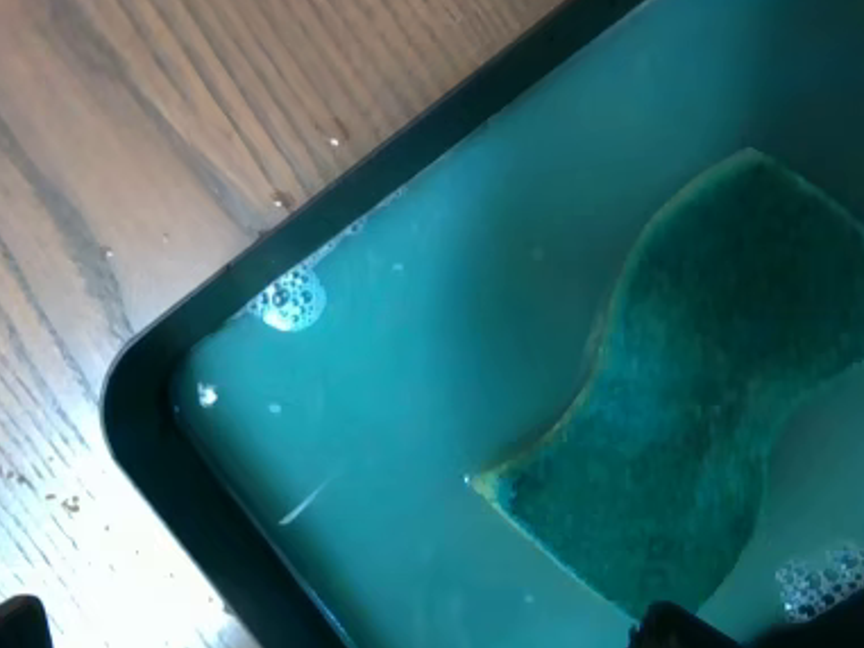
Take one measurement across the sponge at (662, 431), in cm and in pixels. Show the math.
Physical size: about 11.2 cm
Edges: (558, 561), (840, 209)
Size in the image = sqrt((840 - 558)^2 + (561 - 209)^2) = 451 px
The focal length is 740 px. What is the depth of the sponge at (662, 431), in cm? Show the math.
Depth = focal length * physical size / size in the image = 740 * 11.2 / 451 = 18.4 cm
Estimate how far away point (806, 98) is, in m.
0.198
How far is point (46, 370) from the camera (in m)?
0.240
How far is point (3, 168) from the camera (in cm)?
23.2
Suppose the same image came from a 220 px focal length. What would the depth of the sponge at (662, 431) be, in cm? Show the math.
Depth = focal length * physical size / size in the image = 220 * 11.2 / 451 = 5.5 cm
